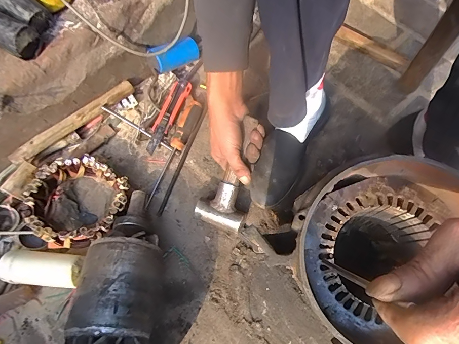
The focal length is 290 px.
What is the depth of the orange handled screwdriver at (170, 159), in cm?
57.5
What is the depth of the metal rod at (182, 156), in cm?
58.0
